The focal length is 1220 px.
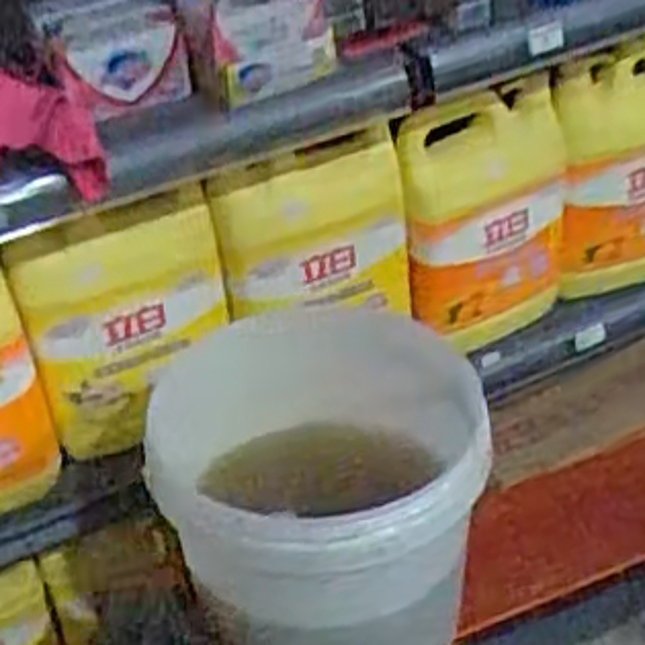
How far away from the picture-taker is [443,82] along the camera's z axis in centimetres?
109.7

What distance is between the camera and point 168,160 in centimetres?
103.0

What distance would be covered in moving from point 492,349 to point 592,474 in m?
0.170

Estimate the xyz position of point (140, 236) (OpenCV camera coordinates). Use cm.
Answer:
(-15.8, -7.5, 106.3)

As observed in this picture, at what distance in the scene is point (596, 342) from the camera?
132.3 centimetres

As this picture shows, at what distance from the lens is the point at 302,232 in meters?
1.126

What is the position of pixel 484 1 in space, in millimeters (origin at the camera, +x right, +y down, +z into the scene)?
(136, -271, 1036)

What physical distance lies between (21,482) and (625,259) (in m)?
0.658

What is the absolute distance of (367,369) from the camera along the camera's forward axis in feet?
3.437

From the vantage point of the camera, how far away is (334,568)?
32.45 inches

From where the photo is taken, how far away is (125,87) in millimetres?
1004

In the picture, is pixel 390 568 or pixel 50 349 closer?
pixel 390 568

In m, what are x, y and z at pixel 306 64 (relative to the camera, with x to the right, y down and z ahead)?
(-0.014, -0.217, 1.033)

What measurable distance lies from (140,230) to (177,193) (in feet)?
0.170

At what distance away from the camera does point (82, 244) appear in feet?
3.438

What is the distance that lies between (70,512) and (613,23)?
66.9cm

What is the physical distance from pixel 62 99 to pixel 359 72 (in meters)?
0.256

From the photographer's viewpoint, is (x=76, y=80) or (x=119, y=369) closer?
(x=76, y=80)

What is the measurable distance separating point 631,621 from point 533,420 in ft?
1.010

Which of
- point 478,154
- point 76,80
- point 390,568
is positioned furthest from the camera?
point 478,154

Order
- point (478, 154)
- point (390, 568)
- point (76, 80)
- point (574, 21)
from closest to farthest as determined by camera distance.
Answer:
1. point (390, 568)
2. point (76, 80)
3. point (574, 21)
4. point (478, 154)

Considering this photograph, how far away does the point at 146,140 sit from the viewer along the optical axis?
1.016 metres

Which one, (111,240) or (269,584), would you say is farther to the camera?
(111,240)
